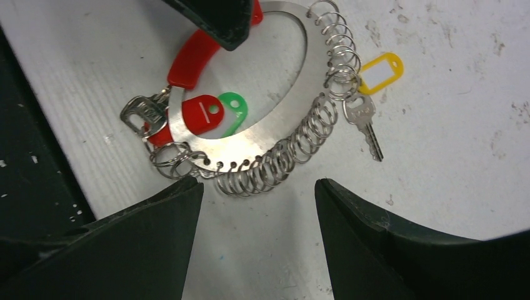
Prompt: If the image were rotated by four quarter turns, would the silver key at pixel 359,114 sit on the right or left?
A. left
B. right
Response: B

Prompt: If a perception system reported the silver key at pixel 359,114's side relative to the gripper in the camera view with left and right swapped by a bug, which side would it report, left or right?
A. left
B. right
Response: A

